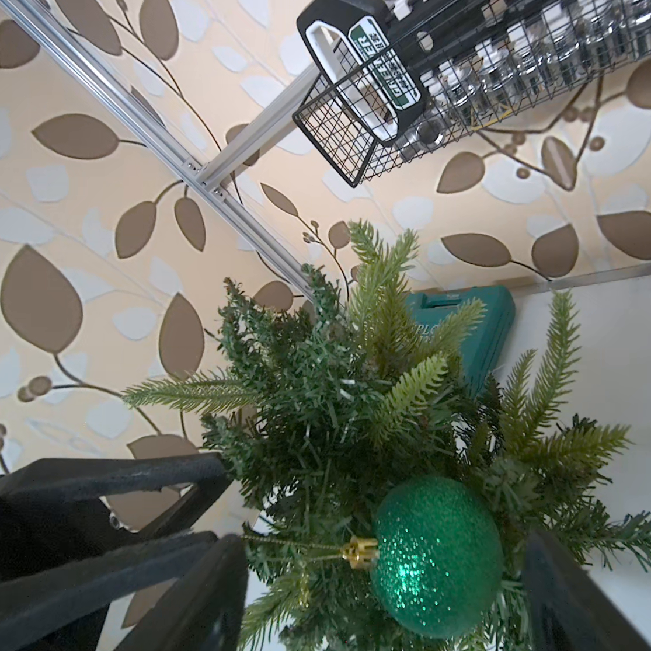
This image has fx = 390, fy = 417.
In the end effector's own frame, reaching the glittery green bauble at (439,570) takes a move of two centimetres to the right, five centimetres down and three centimetres forward.
